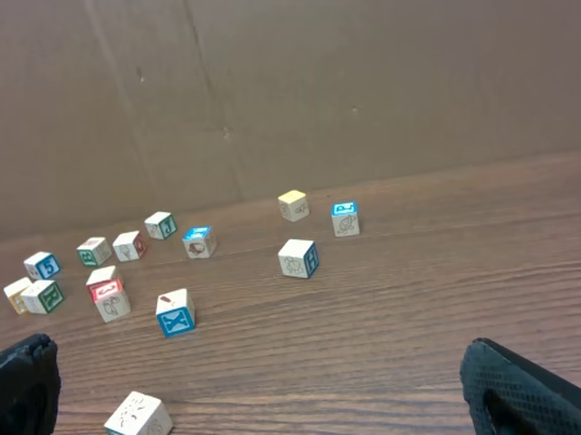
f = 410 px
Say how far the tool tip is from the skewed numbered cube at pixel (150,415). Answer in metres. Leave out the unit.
0.234
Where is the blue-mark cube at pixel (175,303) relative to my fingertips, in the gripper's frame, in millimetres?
95 to the left / 178 down / 250 forward
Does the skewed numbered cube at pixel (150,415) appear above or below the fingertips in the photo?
below
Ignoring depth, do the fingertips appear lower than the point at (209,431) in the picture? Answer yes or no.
no
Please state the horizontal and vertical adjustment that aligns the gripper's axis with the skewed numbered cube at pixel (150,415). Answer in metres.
0.085 to the left / 0.179 down
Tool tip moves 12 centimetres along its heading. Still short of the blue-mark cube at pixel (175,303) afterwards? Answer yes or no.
yes
